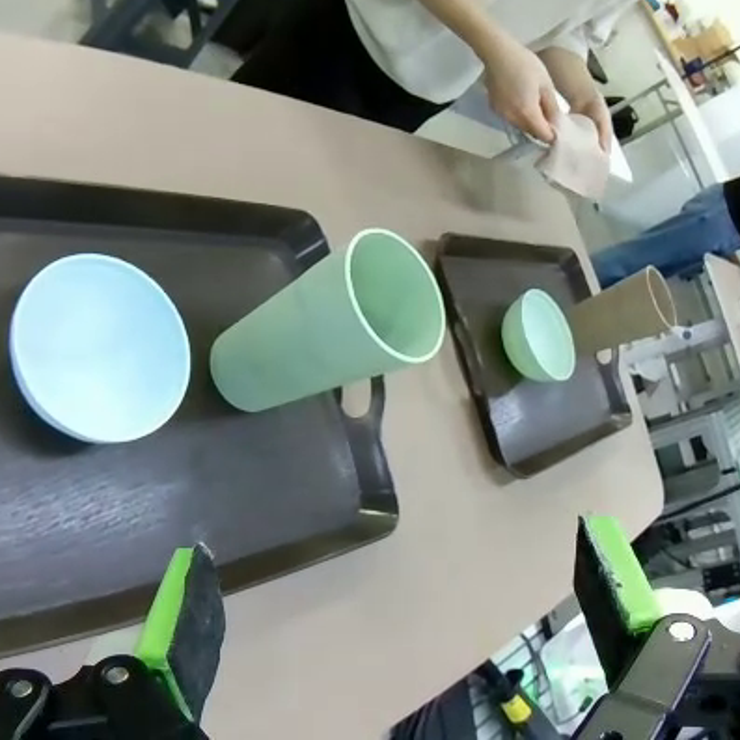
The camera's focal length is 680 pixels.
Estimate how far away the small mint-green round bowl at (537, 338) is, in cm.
83.4
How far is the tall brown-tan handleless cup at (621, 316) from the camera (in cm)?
86.2
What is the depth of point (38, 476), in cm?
38.0
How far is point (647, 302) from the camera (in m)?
0.77
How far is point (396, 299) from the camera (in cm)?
46.5
